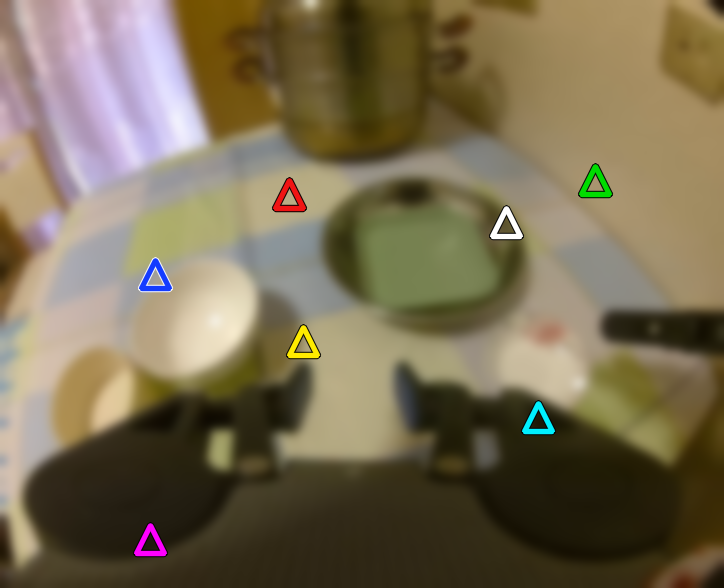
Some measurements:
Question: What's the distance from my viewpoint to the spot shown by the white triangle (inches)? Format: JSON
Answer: {"result_in": 13.6}

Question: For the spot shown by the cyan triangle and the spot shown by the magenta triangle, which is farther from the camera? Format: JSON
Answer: {"result": "spot shown by the cyan triangle"}

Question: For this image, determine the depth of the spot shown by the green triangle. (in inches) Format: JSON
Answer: {"result_in": 14.7}

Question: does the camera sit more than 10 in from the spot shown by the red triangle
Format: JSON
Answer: {"result": true}

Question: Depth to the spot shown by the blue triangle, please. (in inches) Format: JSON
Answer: {"result_in": 15.3}

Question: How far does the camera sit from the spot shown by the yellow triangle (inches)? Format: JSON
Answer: {"result_in": 12.4}

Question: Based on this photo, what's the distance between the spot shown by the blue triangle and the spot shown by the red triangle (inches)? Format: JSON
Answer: {"result_in": 8.6}

